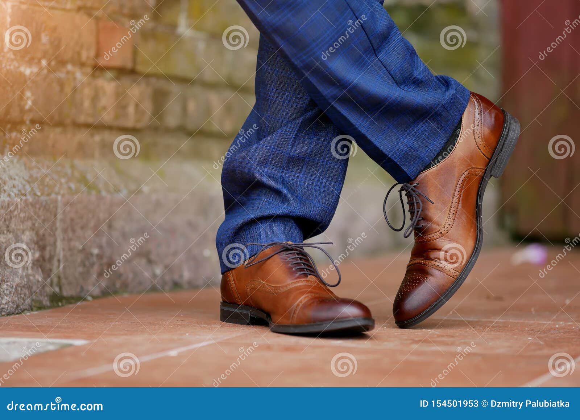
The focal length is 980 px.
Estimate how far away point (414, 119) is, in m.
1.099
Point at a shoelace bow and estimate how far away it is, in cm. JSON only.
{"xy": [297, 257], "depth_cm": 109.4}
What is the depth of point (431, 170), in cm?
112.0
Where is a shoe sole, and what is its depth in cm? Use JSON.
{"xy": [489, 172], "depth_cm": 114.5}
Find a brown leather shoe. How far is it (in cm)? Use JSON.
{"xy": [452, 210], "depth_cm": 111.8}
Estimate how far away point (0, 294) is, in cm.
117.7
